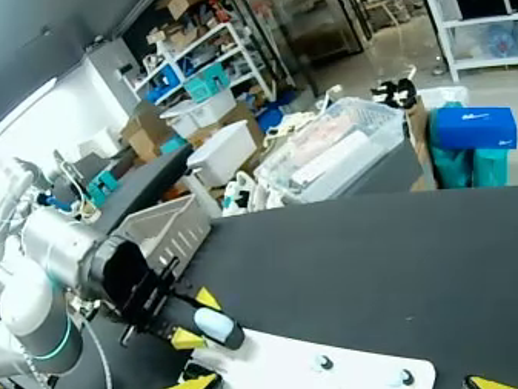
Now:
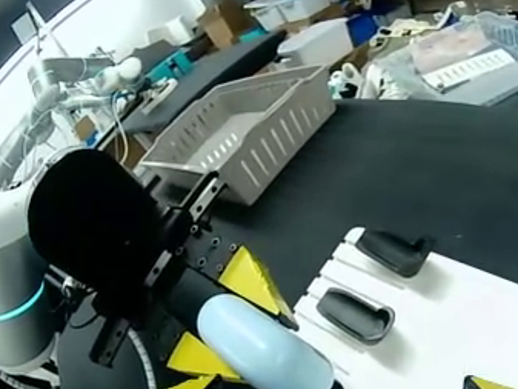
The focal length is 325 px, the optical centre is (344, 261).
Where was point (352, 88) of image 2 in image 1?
[245, 194]
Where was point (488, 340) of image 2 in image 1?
[282, 383]
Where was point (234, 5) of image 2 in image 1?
[152, 115]
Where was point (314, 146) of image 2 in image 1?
[195, 263]
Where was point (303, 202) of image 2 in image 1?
hidden
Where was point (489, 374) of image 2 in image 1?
out of view
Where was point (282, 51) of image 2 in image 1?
[191, 163]
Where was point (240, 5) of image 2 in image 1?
[157, 115]
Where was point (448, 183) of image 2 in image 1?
[271, 277]
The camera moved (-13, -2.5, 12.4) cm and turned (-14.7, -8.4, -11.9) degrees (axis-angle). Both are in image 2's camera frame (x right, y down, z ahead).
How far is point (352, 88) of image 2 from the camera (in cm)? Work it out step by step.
Match in image 1: (245, 194)
Lens distortion: too large to triangulate
Depth ≈ 87.7 cm
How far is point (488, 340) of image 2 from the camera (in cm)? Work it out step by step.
Match in image 1: (282, 383)
Lens distortion: too large to triangulate
Depth ≈ 20.5 cm
